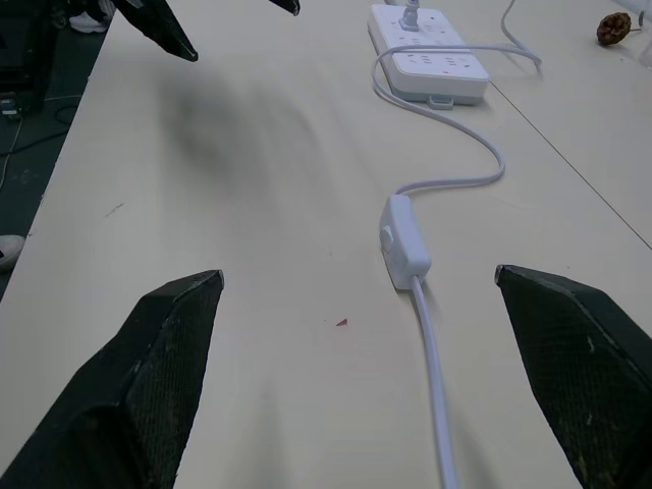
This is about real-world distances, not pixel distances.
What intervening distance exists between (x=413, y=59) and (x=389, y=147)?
11.0 cm

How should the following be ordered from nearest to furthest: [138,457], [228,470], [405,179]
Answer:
[138,457] < [228,470] < [405,179]

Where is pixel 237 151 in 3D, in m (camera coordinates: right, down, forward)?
(-0.060, -0.068, 0.293)

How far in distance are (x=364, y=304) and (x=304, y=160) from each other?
0.415 feet

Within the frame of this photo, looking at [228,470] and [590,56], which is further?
[590,56]

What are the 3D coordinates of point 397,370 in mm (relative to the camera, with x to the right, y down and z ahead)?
(38, 61, 195)

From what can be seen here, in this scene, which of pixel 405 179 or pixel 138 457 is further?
pixel 405 179

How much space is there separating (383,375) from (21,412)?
155mm

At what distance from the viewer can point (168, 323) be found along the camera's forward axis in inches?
2.73

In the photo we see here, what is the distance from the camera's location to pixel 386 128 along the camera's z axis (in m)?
0.338

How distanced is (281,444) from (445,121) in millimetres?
300

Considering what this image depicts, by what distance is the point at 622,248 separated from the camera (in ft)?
0.906

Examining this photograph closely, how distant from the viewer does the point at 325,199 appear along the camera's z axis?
0.271m

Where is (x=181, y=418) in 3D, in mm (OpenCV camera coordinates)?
(-26, 32, 73)

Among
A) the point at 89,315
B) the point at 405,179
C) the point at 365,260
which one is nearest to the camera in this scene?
the point at 89,315

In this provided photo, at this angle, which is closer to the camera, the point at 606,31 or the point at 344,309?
the point at 344,309

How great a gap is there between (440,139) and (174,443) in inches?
12.71

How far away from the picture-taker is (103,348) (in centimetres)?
6.4

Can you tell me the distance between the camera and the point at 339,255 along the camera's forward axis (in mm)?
239

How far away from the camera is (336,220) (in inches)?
10.17

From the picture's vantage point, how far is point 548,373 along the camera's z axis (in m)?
0.079

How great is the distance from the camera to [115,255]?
0.219 m

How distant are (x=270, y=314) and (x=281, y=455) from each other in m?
0.068
